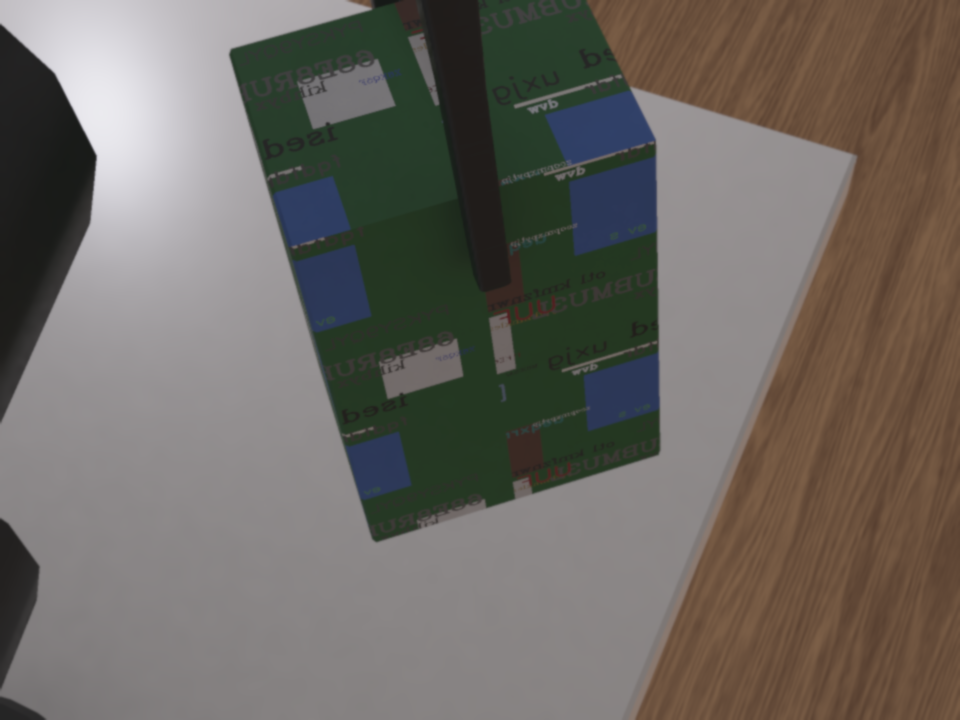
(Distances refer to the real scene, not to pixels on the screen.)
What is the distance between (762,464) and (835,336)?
7.35 inches

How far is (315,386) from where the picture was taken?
0.722 meters

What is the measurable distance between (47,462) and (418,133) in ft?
1.227

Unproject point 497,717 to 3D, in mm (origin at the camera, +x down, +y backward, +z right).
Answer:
(129, -635, 6)

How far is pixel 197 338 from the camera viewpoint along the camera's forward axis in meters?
0.736

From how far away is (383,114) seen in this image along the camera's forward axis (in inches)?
14.78

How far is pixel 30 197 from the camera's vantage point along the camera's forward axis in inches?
12.78

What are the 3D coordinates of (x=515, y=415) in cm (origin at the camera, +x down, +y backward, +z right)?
(1.4, -42.9, 0.9)

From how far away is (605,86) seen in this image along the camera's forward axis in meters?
0.374

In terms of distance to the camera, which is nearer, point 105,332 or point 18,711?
point 18,711

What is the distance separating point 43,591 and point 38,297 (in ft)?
1.163

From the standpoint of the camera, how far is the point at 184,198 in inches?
30.83

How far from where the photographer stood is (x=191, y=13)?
0.855 m

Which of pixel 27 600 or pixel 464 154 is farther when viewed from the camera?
pixel 27 600

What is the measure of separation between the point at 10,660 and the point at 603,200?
233 millimetres

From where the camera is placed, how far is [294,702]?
2.091 ft

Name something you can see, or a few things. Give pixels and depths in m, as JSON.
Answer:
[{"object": "box", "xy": [400, 268], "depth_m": 0.372}]
